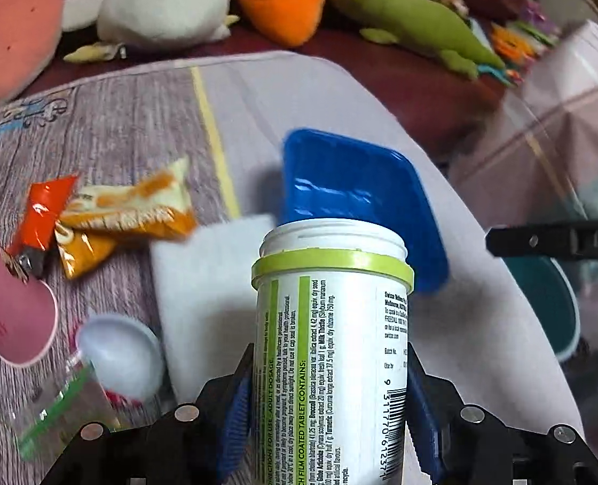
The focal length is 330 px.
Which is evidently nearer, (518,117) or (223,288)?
(223,288)

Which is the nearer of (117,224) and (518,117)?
(117,224)

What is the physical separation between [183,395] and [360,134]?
336 millimetres

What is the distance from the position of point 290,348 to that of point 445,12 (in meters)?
0.964

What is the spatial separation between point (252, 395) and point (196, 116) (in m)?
0.327

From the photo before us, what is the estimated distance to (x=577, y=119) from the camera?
36.2 cm

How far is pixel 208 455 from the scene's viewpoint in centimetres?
6.3

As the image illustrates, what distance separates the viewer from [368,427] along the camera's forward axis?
75 mm

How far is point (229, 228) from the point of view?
214 millimetres

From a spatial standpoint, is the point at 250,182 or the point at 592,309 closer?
the point at 250,182

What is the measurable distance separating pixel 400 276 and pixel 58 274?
24.8 centimetres

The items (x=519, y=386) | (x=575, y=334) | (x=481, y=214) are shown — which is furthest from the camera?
(x=481, y=214)

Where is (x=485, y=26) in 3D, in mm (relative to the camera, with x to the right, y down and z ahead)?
(790, -998, 1055)

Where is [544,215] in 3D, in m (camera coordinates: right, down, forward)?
(0.421, -0.057, 0.451)

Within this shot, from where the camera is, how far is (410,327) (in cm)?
24.2

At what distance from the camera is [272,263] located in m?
0.093

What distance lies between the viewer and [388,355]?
84 mm

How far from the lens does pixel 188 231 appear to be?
19.8 cm

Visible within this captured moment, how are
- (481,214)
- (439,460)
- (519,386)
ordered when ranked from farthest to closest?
1. (481,214)
2. (519,386)
3. (439,460)

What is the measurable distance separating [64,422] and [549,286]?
25.35 inches

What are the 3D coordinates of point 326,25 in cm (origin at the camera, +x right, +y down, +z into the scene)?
(6.3, -62.0, 78.4)

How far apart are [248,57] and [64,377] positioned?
457 mm

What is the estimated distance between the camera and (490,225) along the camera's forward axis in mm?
529
